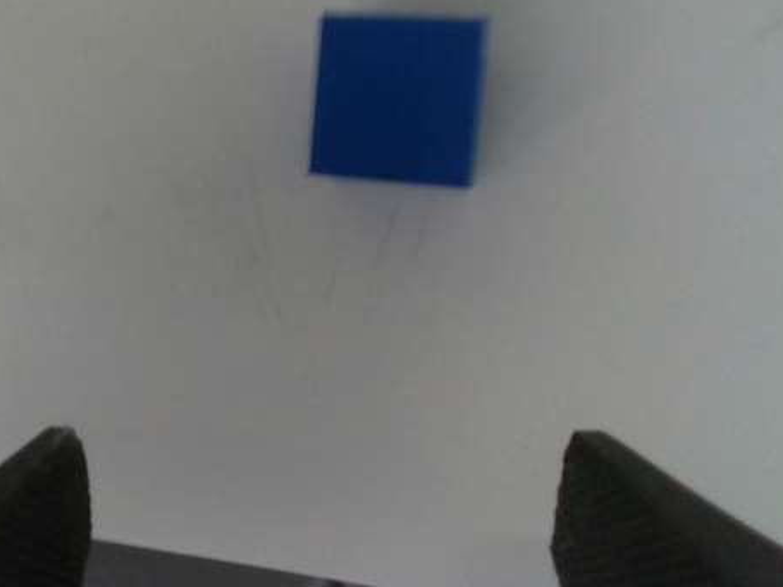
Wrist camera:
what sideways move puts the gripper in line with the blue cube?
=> 3.0 cm right.
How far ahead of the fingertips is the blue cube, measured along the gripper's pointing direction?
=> 15.0 cm.
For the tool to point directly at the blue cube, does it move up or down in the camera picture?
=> Up.
